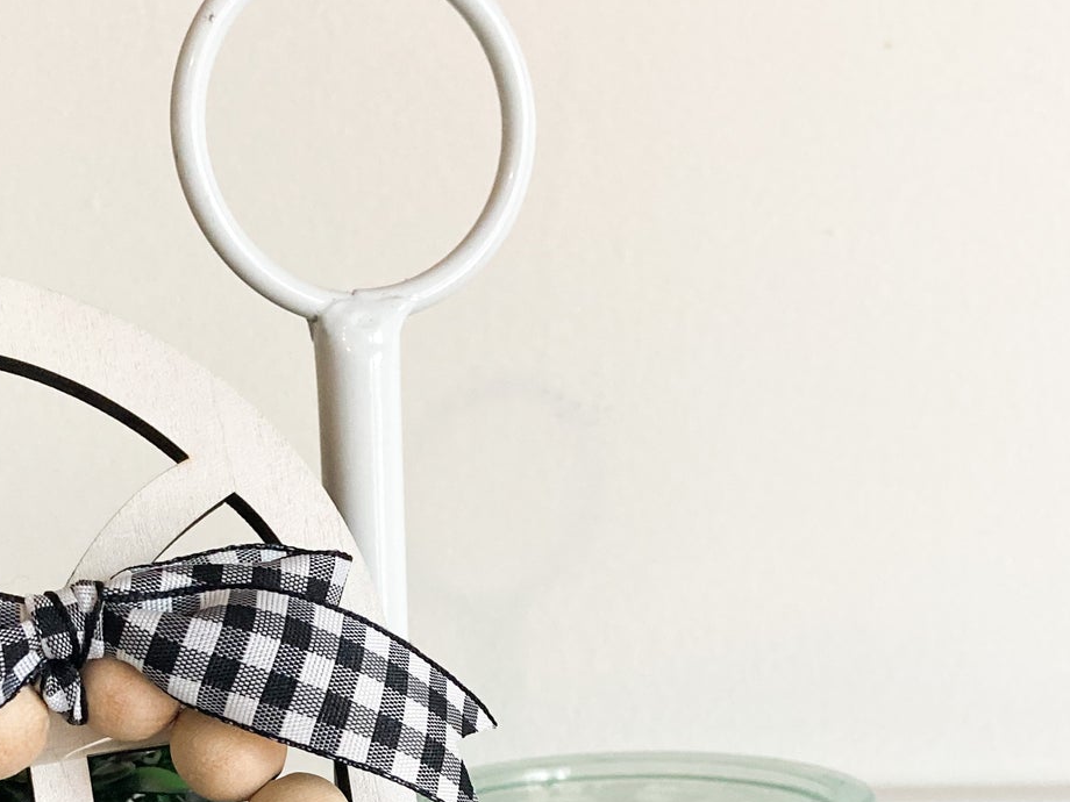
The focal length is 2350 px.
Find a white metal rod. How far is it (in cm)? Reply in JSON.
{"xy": [364, 449], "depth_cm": 43.6}
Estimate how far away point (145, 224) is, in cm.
62.9
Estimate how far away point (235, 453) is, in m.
0.419
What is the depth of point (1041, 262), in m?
0.610
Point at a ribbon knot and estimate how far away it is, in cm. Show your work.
Location: (66, 645)
Edges: (64, 720), (71, 582)
Span in the image = sqrt((71 - 64)**2 + (720 - 582)**2) = 138 px
True span ~ 2.3 cm
Distance = focal length * true span / span in the image = 2350 * 2.3 / 138 = 39.2 cm
